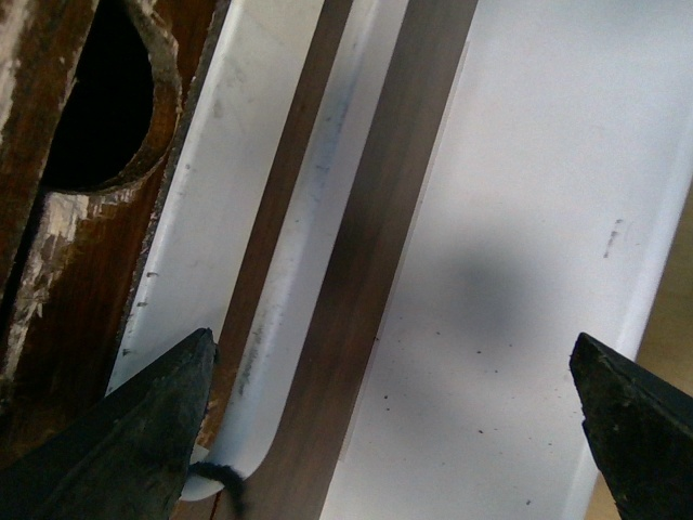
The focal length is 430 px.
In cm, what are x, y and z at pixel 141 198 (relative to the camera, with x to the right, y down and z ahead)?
(-4.5, -1.5, 9.5)

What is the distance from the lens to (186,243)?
10.1 cm

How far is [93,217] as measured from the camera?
0.09m

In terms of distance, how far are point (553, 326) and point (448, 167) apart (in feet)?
0.35

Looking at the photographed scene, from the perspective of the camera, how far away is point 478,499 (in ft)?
0.74

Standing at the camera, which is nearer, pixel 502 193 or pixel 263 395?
pixel 263 395

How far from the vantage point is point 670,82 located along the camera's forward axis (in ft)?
0.71

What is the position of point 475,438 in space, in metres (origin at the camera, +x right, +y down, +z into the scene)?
(0.070, 0.092, 0.231)

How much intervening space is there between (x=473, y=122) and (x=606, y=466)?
212mm

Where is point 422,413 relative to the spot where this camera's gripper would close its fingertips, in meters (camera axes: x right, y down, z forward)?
(0.033, 0.065, 0.143)

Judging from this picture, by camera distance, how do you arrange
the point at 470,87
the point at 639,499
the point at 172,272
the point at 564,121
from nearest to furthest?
1. the point at 639,499
2. the point at 172,272
3. the point at 564,121
4. the point at 470,87

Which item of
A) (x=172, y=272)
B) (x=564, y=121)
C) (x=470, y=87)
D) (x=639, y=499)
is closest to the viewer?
(x=639, y=499)

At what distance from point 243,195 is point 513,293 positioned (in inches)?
6.79

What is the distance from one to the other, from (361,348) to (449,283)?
6.3cm

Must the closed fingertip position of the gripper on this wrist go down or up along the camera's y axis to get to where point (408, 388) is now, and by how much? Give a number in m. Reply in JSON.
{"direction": "down", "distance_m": 0.052}

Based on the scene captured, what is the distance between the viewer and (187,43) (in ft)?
0.31

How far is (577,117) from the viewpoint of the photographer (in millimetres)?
232

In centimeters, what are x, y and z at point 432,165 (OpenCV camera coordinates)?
(5.3, -6.1, 26.3)

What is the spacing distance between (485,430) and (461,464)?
0.02m

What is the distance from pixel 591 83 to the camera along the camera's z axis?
0.759ft

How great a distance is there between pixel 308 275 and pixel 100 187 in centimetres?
4.8

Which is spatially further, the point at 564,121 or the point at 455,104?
the point at 455,104

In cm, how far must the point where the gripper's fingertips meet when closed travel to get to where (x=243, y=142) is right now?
6.1

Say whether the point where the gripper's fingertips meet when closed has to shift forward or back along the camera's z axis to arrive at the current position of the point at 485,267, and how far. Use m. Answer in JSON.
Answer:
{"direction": "forward", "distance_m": 0.140}

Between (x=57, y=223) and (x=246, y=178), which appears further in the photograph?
(x=246, y=178)

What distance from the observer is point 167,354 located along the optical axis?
8.7 centimetres

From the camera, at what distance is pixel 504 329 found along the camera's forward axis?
23.3 centimetres
